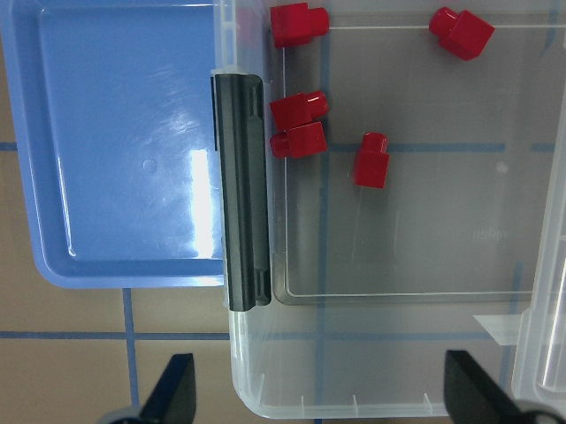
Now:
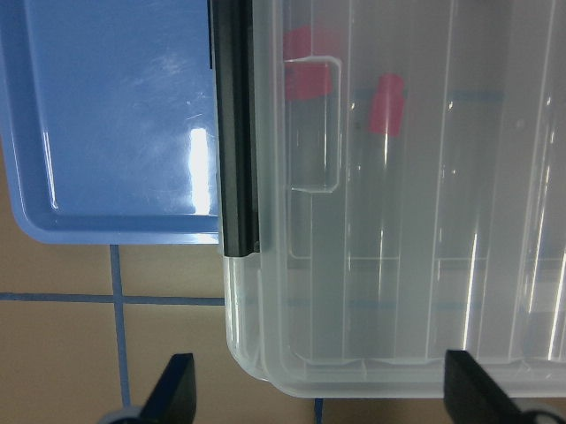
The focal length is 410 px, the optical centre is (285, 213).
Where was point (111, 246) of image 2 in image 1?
[124, 290]
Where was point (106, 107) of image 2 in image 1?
[119, 164]
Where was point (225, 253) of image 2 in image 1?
[231, 308]
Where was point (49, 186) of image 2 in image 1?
[66, 236]
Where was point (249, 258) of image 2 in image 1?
[252, 311]
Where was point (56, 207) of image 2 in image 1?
[73, 254]
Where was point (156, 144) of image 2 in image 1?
[165, 196]
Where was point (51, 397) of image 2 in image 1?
out of view
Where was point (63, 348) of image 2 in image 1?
[79, 382]
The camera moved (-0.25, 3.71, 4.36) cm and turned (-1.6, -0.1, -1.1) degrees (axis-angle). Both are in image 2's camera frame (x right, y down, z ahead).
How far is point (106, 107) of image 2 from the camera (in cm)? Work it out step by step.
Same point in image 1: (119, 164)
Lens distortion: small
Corrected for the turn = (119, 164) rotated by (1.6, 0.1, 1.1) degrees = (120, 149)
Parallax in y = 149 - 107 = 42 px
Pixels from centre = 149 - 213 = -64 px
Depth = (focal length × move down - pixels from centre × move ahead) / parallax = (410 × 3.71 - (-64) × 4.36) / 42 = (1521.1 - (-279.04)) / 42 = 1800.14 / 42 = 42.9 cm
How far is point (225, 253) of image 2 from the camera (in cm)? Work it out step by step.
Same point in image 1: (231, 308)
Lens distortion: small
Corrected for the turn = (231, 308) rotated by (1.6, 0.1, 1.1) degrees = (230, 295)
Parallax in y = 295 - 253 = 42 px
Pixels from centre = 295 - 213 = 82 px
Depth = (focal length × move down - pixels from centre × move ahead) / parallax = (410 × 3.71 - 82 × 4.36) / 42 = (1521.1 - 357.52) / 42 = 1163.58 / 42 = 27.7 cm
